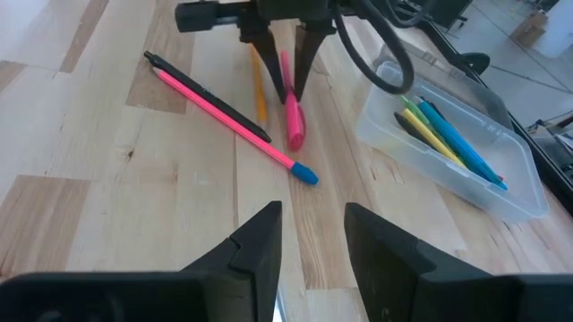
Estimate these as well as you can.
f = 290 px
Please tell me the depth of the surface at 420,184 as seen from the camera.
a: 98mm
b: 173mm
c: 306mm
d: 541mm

c

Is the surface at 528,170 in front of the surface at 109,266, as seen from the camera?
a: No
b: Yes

a

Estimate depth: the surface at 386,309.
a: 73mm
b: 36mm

a

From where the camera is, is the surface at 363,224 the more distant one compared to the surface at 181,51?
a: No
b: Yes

a

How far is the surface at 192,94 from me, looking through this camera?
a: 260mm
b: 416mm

a

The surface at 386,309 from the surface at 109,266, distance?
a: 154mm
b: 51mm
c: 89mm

a

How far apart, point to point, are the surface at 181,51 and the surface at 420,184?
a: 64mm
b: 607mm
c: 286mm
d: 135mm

c

